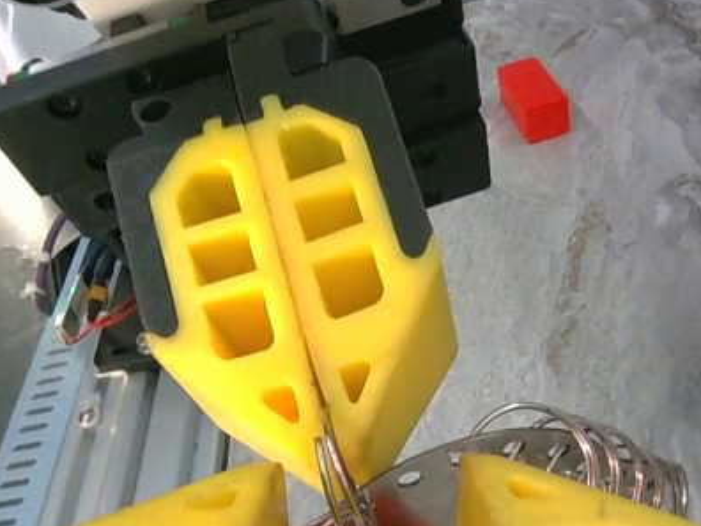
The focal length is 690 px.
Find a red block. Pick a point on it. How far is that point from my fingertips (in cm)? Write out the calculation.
Where the fingertips would meet: at (373, 492), depth ≈ 9.3 cm
Red block: at (531, 98), depth ≈ 45.8 cm
Forward = object depth - fingertip depth = 45.8 - 9.3 = 36.5 cm
Right of the fingertips ≈ 10.9 cm
Down from the fingertips ≈ -12.3 cm
Straight-line distance = sqrt(forward^2 + right^2 + down^2) = sqrt(36.5^2 + 10.9^2 + (-12.3)^2) = 40.0 cm
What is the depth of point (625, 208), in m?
0.405
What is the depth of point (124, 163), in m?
0.124
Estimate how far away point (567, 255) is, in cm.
38.8
